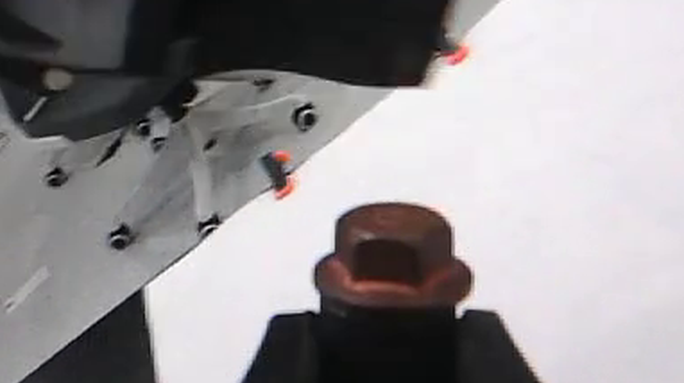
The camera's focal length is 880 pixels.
Could you tell me the width of the copper bolt at (394, 262)?
=> 0.6 inches
The copper bolt at (394, 262) is how far from the camera?
=> 4.1 inches
